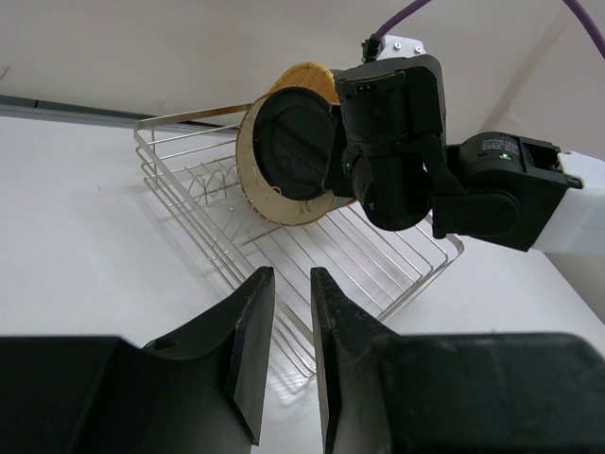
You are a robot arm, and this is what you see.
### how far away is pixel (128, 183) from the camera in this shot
0.553 m

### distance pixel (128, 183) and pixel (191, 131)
0.186 m

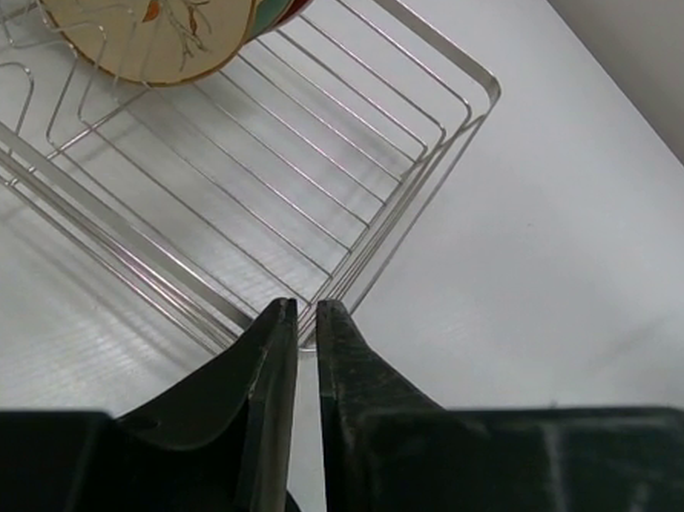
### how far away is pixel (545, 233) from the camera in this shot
0.586 m

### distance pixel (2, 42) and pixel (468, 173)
0.412 m

